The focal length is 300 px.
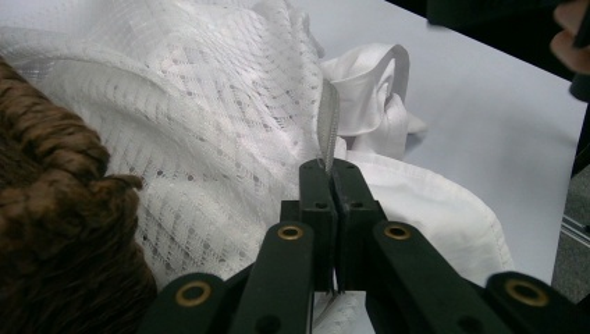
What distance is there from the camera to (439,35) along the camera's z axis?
0.374 meters

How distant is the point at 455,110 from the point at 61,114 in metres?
0.300

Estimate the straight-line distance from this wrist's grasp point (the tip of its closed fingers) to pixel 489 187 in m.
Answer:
0.179

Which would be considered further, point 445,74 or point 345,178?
point 445,74

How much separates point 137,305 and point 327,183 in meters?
0.068

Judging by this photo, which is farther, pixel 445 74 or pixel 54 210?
pixel 445 74

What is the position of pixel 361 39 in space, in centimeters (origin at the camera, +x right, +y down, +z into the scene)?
(7.3, -14.2, 33.5)

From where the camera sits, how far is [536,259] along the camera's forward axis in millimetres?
196

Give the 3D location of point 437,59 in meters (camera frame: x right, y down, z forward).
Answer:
(0.159, -0.121, 0.335)

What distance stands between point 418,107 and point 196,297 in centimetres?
26.6

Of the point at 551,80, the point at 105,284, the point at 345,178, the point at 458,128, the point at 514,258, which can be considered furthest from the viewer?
the point at 551,80

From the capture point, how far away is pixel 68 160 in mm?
48

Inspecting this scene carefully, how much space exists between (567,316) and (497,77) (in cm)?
35.4

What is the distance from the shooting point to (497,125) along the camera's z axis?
276mm

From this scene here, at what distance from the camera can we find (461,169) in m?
0.235

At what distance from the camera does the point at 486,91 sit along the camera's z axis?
1.017 ft

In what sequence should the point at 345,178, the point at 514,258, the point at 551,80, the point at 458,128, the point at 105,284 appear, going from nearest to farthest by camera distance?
the point at 105,284, the point at 345,178, the point at 514,258, the point at 458,128, the point at 551,80

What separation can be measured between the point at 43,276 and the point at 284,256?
0.138 ft

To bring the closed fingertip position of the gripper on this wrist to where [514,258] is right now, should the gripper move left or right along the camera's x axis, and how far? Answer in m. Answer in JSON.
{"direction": "right", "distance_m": 0.132}

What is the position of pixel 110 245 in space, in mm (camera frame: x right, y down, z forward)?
(-36, 15, 59)

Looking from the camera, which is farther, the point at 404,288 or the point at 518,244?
the point at 518,244

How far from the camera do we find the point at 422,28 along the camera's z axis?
37.8 cm

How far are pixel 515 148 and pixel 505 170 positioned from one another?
35mm

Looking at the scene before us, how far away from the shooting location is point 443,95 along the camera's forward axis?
0.293 metres

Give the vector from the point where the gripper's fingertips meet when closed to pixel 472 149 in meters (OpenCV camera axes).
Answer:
(0.138, -0.022, 0.137)

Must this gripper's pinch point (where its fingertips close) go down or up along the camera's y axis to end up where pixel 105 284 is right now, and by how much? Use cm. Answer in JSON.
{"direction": "down", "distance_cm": 2.0}

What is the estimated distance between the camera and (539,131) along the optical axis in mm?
281
